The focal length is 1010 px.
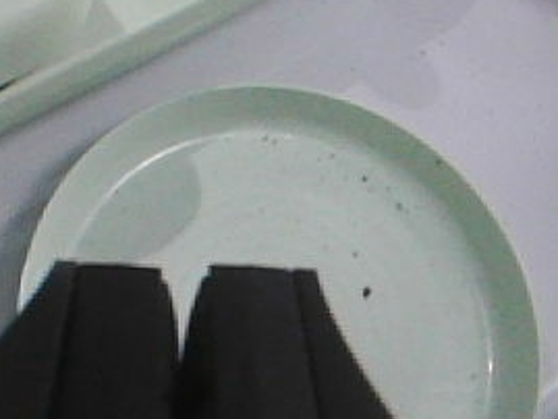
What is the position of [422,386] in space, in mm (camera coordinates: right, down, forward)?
(51, 63, 382)

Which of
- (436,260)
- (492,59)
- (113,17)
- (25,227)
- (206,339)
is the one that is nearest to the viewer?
(206,339)

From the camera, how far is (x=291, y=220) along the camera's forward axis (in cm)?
39.5

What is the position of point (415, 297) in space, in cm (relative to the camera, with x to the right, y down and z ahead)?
(5.1, 3.3, 39.4)

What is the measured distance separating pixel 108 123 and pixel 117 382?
0.31 meters

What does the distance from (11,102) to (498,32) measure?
22.8cm

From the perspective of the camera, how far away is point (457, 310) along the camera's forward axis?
0.40 m

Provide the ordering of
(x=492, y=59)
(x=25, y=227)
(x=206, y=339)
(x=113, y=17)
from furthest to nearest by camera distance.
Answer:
(x=492, y=59) → (x=25, y=227) → (x=113, y=17) → (x=206, y=339)

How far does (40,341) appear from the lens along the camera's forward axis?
9.7cm

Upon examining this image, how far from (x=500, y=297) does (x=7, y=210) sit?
0.614 ft

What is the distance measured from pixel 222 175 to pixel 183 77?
1.86 inches

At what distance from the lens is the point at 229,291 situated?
0.11 meters

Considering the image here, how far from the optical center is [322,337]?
0.10 m

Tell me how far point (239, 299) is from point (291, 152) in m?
0.30

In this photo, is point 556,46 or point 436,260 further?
point 556,46

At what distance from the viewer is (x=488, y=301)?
396 mm

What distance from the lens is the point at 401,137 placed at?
1.317ft

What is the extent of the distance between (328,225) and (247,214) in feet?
0.10

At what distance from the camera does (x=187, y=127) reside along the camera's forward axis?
1.289 feet

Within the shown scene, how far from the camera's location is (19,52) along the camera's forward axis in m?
0.31

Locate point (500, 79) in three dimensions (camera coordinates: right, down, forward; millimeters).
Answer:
(96, -56, 448)

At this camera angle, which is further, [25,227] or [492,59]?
[492,59]

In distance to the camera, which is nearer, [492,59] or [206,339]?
[206,339]
